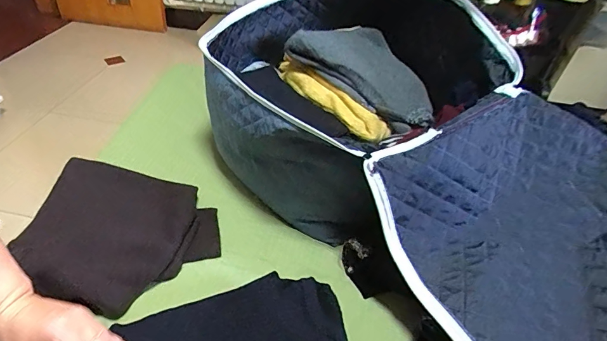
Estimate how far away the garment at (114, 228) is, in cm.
64.3
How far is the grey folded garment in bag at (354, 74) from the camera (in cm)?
88.3
